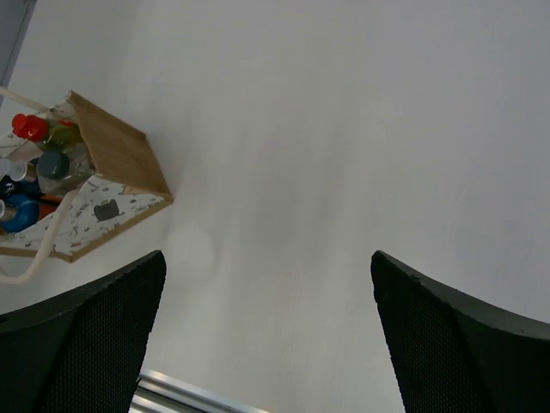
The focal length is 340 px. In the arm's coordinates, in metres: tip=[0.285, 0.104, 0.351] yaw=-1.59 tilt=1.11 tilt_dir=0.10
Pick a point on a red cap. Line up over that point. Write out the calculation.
Red cap: pixel (29, 126)
Where the gripper would land: (325, 277)
Offset right in the image ≈ -0.320 m
Offset up in the image ≈ 0.167 m
Image right, in the arm's axes = (cos(yaw), sin(yaw)) = (cos(-1.59), sin(-1.59)) = (-0.019, -1.000)
Image up, in the arm's axes = (-sin(yaw), cos(yaw)) = (1.000, -0.019)
Move = offset right · image right + offset up · image up = -0.320 · (-0.019, -1.000) + 0.167 · (1.000, -0.019) = (0.173, 0.317) m
New position = tip + move = (0.285, 0.104) + (0.173, 0.317) = (0.458, 0.421) m
Distance to move = √(0.173² + 0.317²) = 0.361 m
Lined up already (within 0.02 m)? 0.361 ≥ 0.02, so no
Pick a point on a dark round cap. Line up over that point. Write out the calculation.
Dark round cap: pixel (54, 163)
Where the gripper would land: (325, 277)
Offset right in the image ≈ -0.300 m
Offset up in the image ≈ 0.128 m
Image right, in the arm's axes = (cos(yaw), sin(yaw)) = (cos(-1.59), sin(-1.59)) = (-0.019, -1.000)
Image up, in the arm's axes = (-sin(yaw), cos(yaw)) = (1.000, -0.019)
Move = offset right · image right + offset up · image up = -0.300 · (-0.019, -1.000) + 0.128 · (1.000, -0.019) = (0.134, 0.298) m
New position = tip + move = (0.285, 0.104) + (0.134, 0.298) = (0.419, 0.402) m
Distance to move = √(0.134² + 0.298²) = 0.327 m
Lined up already (within 0.02 m)? 0.327 ≥ 0.02, so no
